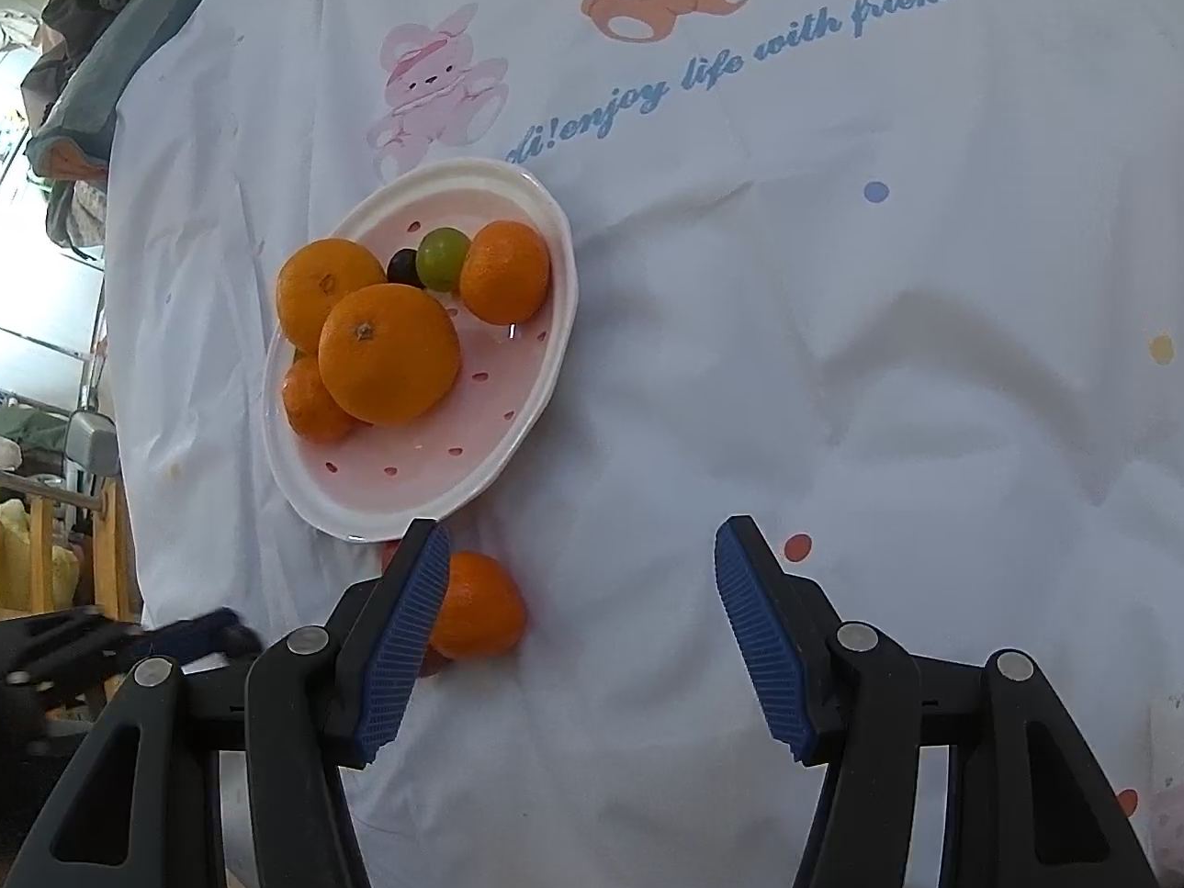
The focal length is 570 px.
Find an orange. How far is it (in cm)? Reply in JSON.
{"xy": [387, 344], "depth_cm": 22.0}
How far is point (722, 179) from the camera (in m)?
0.22
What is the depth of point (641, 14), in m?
0.26
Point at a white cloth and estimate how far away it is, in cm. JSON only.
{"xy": [969, 295], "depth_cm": 15.9}
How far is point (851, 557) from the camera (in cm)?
16.2
